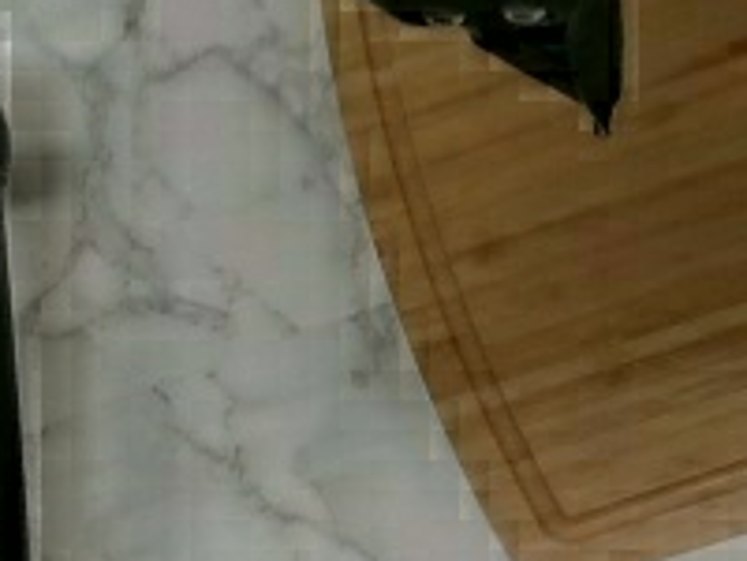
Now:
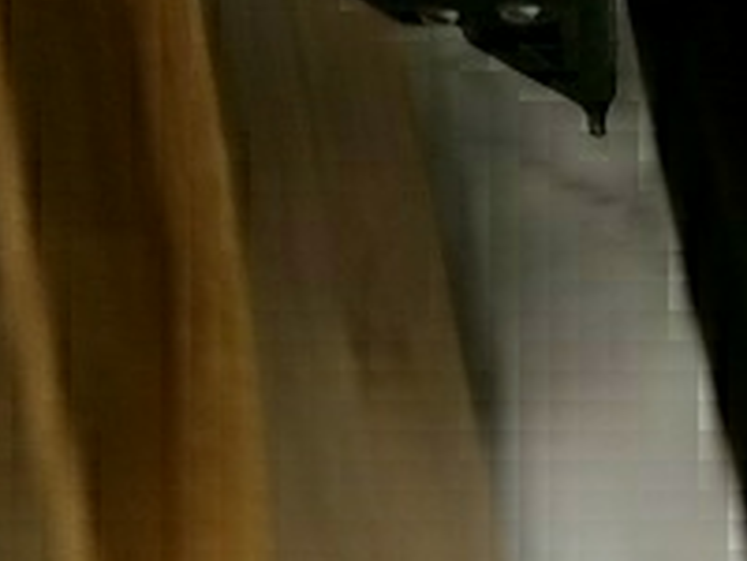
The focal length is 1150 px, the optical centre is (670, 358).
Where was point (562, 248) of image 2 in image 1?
[201, 479]
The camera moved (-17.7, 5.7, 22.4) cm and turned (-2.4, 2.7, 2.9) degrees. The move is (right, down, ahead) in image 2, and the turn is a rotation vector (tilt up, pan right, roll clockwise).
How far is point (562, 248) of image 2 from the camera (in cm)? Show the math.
In image 1: (201, 479)
Lens distortion: small
Corrected for the turn = (201, 479) rotated by (2.4, -2.7, -2.9) degrees = (144, 458)
Shift in x = 144 − 562 = -418 px
Pixels from centre = 144 − 670 = -526 px
Depth = (focal length × move right − pixels from centre × move ahead) / shift = (1150 × (-17.7) − (-526) × 22.4) / (-418) = (-20355 − (-11782.4)) / (-418) = -8572.6 / (-418) = 20.5 cm
